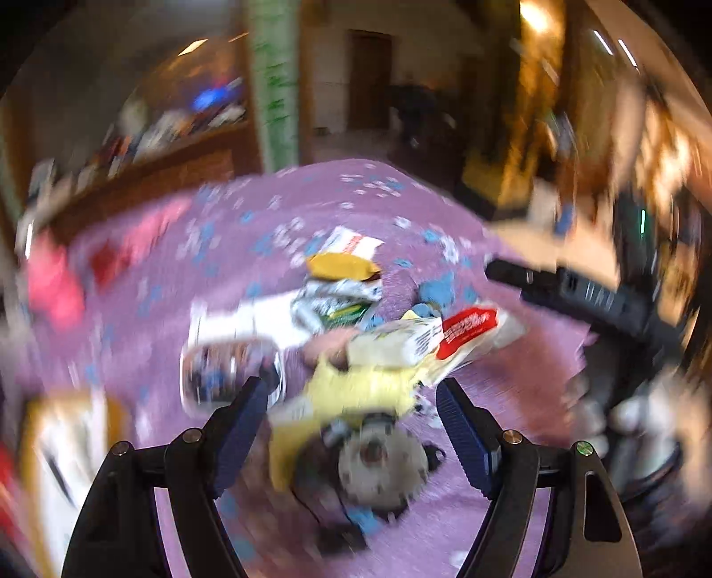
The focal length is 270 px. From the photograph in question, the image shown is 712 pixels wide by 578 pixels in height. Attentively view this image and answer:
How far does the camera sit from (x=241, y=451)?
3.12 inches

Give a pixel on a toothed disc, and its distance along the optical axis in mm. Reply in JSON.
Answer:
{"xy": [378, 462], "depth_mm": 152}

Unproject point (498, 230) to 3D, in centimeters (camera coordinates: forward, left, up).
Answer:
(200.3, -123.2, 63.7)

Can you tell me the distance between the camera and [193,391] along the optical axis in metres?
0.203

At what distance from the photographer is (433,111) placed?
2.360 metres

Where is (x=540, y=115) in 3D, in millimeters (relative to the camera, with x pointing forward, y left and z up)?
(1282, -1403, 1420)

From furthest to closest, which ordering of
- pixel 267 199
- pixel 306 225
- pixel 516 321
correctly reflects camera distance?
pixel 267 199
pixel 306 225
pixel 516 321

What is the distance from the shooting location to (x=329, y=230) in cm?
42.3

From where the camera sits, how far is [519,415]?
22.0 cm

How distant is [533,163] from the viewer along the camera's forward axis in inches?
62.98

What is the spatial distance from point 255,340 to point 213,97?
1231 millimetres

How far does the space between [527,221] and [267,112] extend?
2.272 m

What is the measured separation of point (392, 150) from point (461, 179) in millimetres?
1579

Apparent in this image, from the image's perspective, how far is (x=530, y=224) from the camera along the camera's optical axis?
2.034 metres

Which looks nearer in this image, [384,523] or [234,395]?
[384,523]

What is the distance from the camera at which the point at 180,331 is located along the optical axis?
26.6cm

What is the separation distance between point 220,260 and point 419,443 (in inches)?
13.74

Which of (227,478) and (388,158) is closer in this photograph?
(227,478)

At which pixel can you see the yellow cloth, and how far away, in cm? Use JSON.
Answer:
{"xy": [360, 391], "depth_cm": 18.3}
